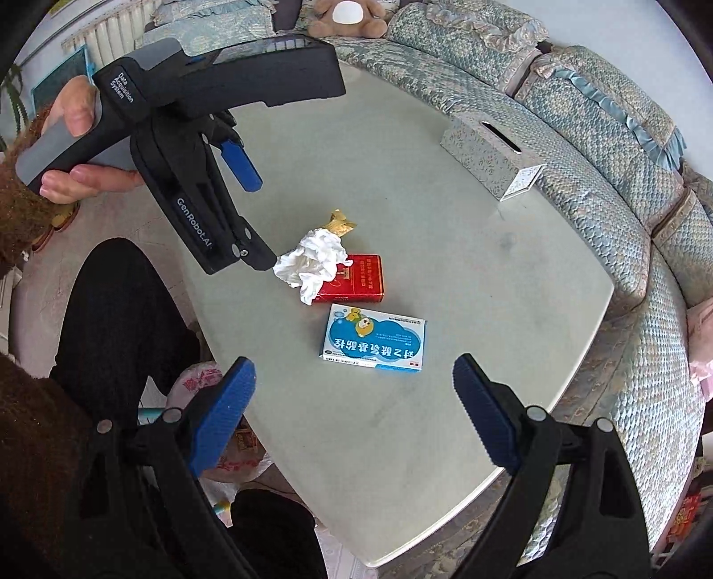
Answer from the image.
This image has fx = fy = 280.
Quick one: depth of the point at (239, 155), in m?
~0.195 meters.
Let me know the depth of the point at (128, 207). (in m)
~0.947 meters.
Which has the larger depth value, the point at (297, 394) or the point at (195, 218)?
The point at (297, 394).
